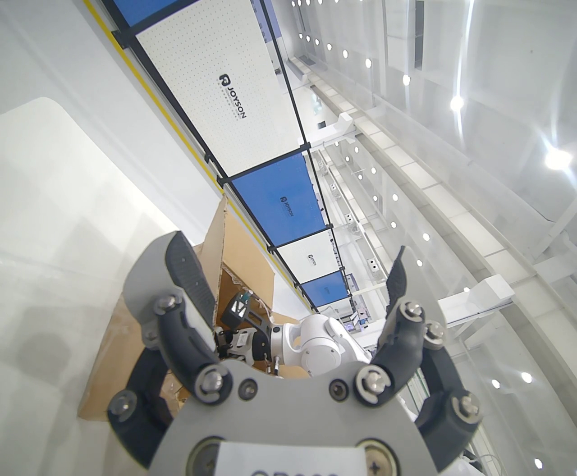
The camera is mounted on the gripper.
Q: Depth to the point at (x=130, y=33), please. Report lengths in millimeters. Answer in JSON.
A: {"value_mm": 1541}
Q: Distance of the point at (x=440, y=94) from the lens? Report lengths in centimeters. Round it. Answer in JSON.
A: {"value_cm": 435}
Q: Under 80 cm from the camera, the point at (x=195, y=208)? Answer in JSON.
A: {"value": false}
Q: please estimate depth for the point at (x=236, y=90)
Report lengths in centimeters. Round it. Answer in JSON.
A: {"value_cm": 196}
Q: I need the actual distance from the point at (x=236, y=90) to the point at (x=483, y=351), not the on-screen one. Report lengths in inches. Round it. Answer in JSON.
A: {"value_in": 293}
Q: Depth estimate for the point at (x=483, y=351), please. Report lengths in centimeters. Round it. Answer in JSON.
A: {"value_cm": 504}
